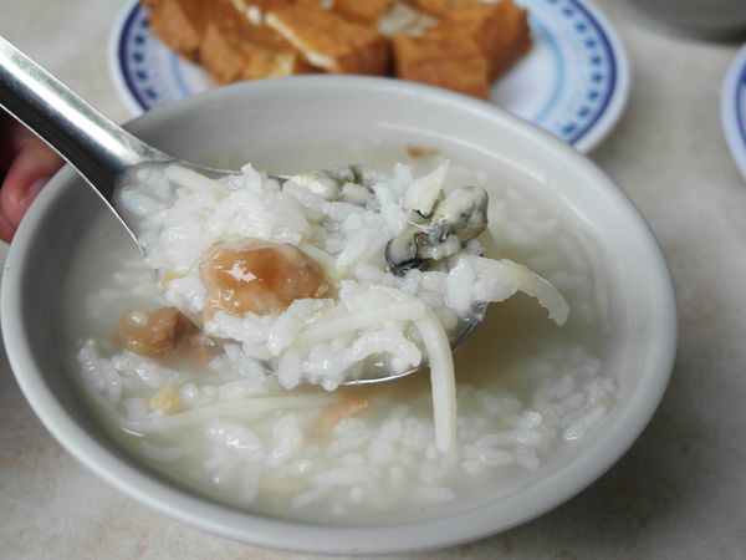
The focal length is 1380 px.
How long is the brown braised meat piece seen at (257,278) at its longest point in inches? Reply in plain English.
Looks like 0.9 inches.
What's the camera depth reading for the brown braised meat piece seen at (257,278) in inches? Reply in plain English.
That's 10.3 inches.
